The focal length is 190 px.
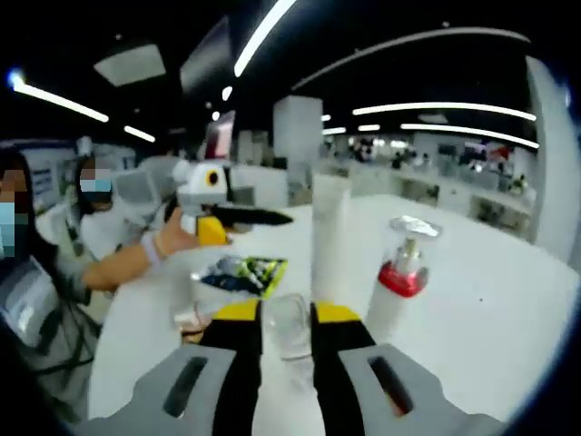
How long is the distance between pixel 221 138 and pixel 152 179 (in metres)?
0.760

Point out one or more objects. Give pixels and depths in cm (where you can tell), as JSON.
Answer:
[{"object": "seated person", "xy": [55, 272]}, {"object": "pump bottle", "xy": [397, 286], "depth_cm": 11.6}, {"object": "tube", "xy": [329, 236], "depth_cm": 20.9}]

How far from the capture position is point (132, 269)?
285mm

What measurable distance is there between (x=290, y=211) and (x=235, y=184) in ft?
4.965

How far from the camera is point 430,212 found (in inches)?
26.94

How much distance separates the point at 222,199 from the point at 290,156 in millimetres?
4317

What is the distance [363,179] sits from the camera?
2.639 metres

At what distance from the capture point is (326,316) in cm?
8.9

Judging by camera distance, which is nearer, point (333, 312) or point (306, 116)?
point (333, 312)

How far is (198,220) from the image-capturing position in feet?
0.679

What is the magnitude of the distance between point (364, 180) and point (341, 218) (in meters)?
2.700

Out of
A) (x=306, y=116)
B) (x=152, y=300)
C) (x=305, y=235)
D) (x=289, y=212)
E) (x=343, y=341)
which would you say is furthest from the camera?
(x=306, y=116)

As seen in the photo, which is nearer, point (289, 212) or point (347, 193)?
point (347, 193)

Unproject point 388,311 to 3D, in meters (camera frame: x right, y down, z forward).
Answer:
(0.078, 0.073, 0.123)

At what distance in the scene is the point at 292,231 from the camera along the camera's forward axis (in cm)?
55.5

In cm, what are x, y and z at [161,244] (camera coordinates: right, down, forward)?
(-23.0, 5.0, 29.5)

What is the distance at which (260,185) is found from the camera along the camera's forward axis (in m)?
2.170

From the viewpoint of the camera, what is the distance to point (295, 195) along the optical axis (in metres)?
3.448
